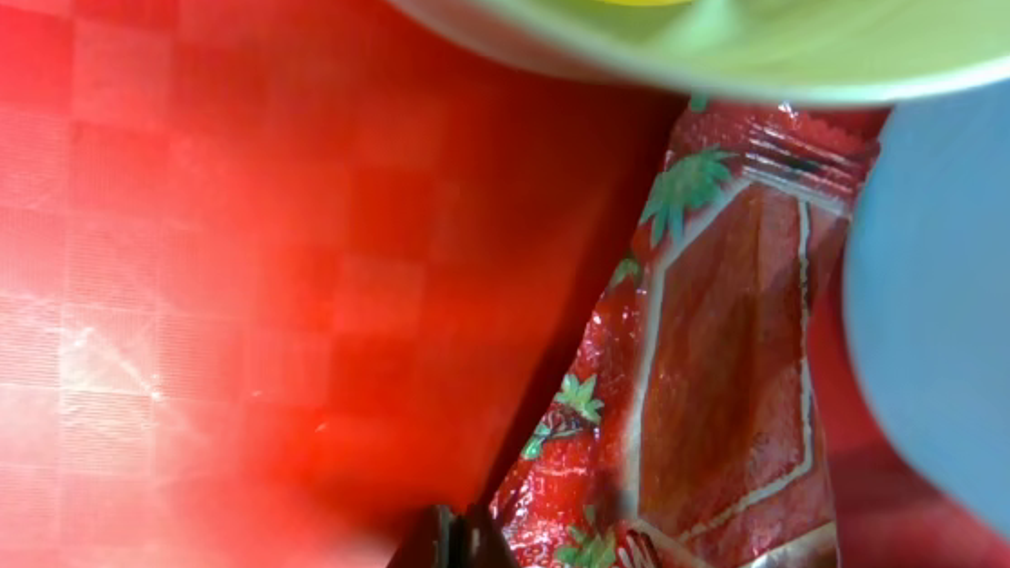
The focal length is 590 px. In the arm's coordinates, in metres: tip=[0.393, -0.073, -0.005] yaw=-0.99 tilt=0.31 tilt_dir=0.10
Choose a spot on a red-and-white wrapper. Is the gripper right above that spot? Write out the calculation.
Red-and-white wrapper: at (663, 505)
Spot straight below the gripper: (453, 520)
Error right in the image ~ 0.034 m
Error up in the image ~ 0.004 m
Image right, in the arm's axes = (cos(yaw), sin(yaw)) = (cos(-0.99), sin(-0.99)) = (0.549, -0.836)
Image up, in the arm's axes = (-sin(yaw), cos(yaw)) = (0.836, 0.549)
Move = error right * image right + error up * image up = 0.034 * (0.549, -0.836) + 0.004 * (0.836, 0.549) = (0.022, -0.026) m
New position = tip + move = (0.393, -0.073) + (0.022, -0.026) = (0.415, -0.099) m
Distance to move = sqrt(0.022**2 + (-0.026)**2) = 0.034 m
Lined up (within 0.02 m)? 0.034 >= 0.02, so no
